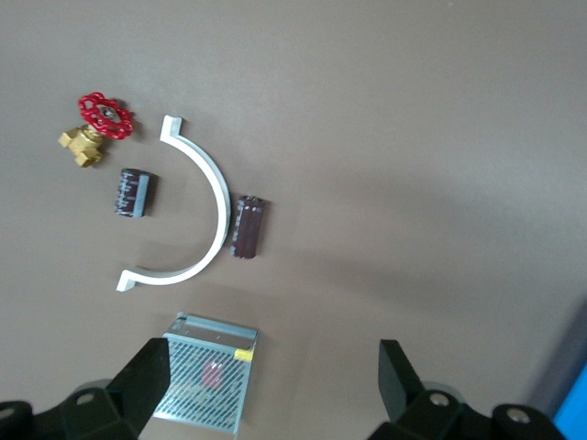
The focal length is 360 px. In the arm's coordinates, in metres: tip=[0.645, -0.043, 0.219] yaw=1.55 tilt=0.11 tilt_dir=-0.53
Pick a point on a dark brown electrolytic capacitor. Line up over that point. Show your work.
Dark brown electrolytic capacitor: pixel (251, 206)
Spot straight below the gripper: (298, 242)
Error right in the picture ~ -0.045 m
Error up in the picture ~ 0.044 m
Picture right, in the arm's axes = (cos(yaw), sin(yaw)) = (cos(1.55), sin(1.55)) = (0.021, 1.000)
Picture up, in the arm's axes = (-sin(yaw), cos(yaw)) = (-1.000, 0.021)
Move = error right * picture right + error up * picture up = -0.045 * (0.021, 1.000) + 0.044 * (-1.000, 0.021) = (-0.045, -0.044) m
Goal = tip + move = (0.645, -0.043) + (-0.045, -0.044) = (0.600, -0.087) m
Length of the move = sqrt((-0.045)**2 + (-0.044)**2) = 0.063 m
Lined up already (within 0.02 m)? 0.063 >= 0.02, so no
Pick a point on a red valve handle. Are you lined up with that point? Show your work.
Red valve handle: pixel (101, 112)
Spot straight below the gripper: (298, 242)
Error right in the picture ~ -0.182 m
Error up in the picture ~ 0.137 m
Picture right, in the arm's axes = (cos(yaw), sin(yaw)) = (cos(1.55), sin(1.55)) = (0.021, 1.000)
Picture up, in the arm's axes = (-sin(yaw), cos(yaw)) = (-1.000, 0.021)
Move = error right * picture right + error up * picture up = -0.182 * (0.021, 1.000) + 0.137 * (-1.000, 0.021) = (-0.141, -0.179) m
Goal = tip + move = (0.645, -0.043) + (-0.141, -0.179) = (0.504, -0.222) m
Length of the move = sqrt((-0.141)**2 + (-0.179)**2) = 0.228 m
Lined up (within 0.02 m)? 0.228 >= 0.02, so no
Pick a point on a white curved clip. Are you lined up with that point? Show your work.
White curved clip: pixel (171, 124)
Spot straight below the gripper: (298, 242)
Error right in the picture ~ -0.122 m
Error up in the picture ~ 0.126 m
Picture right, in the arm's axes = (cos(yaw), sin(yaw)) = (cos(1.55), sin(1.55)) = (0.021, 1.000)
Picture up, in the arm's axes = (-sin(yaw), cos(yaw)) = (-1.000, 0.021)
Move = error right * picture right + error up * picture up = -0.122 * (0.021, 1.000) + 0.126 * (-1.000, 0.021) = (-0.129, -0.119) m
Goal = tip + move = (0.645, -0.043) + (-0.129, -0.119) = (0.516, -0.162) m
Length of the move = sqrt((-0.129)**2 + (-0.119)**2) = 0.176 m
Lined up (within 0.02 m)? 0.176 >= 0.02, so no
